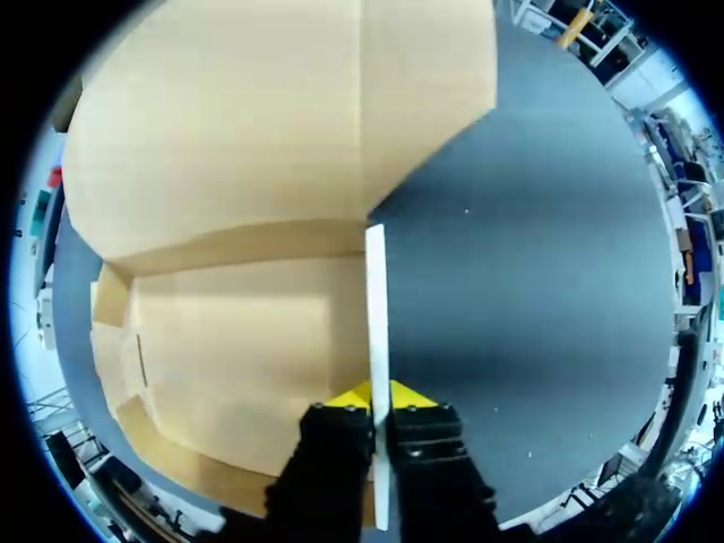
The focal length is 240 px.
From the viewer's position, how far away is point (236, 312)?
117 mm

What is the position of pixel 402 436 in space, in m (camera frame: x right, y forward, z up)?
(0.007, 0.063, -0.045)

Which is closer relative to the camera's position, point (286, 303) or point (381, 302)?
point (381, 302)

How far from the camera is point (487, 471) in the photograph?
11.8 centimetres

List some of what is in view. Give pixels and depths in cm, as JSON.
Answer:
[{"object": "upright side wall", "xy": [376, 307], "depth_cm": 8.2}]

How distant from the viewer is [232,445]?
0.115 metres

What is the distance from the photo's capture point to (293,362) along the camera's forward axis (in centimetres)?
11.7

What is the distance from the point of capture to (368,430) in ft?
0.227

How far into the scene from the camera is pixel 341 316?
12.2cm

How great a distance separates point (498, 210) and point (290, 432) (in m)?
0.181

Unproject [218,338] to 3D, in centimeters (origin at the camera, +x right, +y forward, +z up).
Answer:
(-9.6, 11.7, -2.9)

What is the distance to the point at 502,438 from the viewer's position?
119mm

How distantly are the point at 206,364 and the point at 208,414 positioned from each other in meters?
0.039

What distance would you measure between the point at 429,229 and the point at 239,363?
0.432 feet

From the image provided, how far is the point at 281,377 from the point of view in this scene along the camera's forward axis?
0.116 m

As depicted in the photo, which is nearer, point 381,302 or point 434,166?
point 381,302

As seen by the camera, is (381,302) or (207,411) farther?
(207,411)

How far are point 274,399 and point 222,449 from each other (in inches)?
3.04
